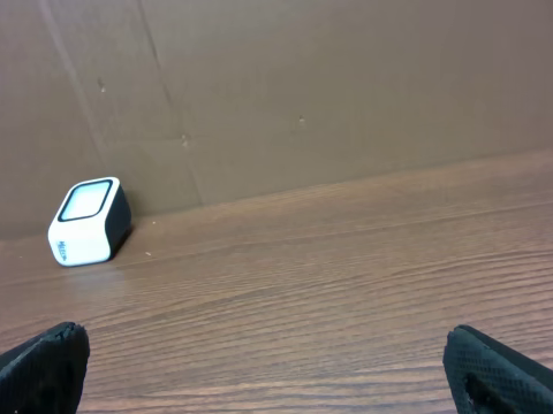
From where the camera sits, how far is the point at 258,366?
0.318 meters

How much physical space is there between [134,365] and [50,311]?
18.1 centimetres

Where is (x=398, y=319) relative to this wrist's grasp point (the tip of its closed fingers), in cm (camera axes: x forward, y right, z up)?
(24.0, 11.1, -6.6)

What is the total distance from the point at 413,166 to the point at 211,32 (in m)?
0.376

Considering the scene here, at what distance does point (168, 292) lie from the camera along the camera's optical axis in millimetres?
438

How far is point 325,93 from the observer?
0.568m

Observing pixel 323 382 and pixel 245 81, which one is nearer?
pixel 323 382

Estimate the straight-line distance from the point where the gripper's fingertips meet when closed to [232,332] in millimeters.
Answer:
282

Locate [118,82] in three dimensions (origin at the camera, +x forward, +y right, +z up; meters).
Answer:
(0.568, -0.244, 0.193)

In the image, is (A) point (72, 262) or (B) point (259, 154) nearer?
(A) point (72, 262)

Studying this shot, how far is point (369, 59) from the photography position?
1.785ft

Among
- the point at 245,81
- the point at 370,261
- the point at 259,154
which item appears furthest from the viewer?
the point at 259,154

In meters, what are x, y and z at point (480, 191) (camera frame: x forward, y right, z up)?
(0.509, 0.277, 0.021)

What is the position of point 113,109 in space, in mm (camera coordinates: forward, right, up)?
(587, -260, 155)

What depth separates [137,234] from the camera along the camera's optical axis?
1.964ft

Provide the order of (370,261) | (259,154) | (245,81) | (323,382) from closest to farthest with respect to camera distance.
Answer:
(323,382) → (370,261) → (245,81) → (259,154)

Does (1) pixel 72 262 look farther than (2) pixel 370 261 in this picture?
Yes

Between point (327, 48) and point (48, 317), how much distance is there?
0.511 metres

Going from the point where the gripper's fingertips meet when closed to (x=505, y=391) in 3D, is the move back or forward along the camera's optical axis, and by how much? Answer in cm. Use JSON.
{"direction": "back", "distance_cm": 2.2}

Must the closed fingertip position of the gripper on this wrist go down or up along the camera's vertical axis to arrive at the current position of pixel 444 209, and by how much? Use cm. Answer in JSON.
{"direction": "up", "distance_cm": 3.1}

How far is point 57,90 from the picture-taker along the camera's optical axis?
575 mm

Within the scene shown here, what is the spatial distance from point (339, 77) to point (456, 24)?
174mm

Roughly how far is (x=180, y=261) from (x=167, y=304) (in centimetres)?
8.5

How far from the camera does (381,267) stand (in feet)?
1.329

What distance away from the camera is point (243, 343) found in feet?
1.130

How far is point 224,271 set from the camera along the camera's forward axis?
0.456m

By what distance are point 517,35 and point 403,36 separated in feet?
0.520
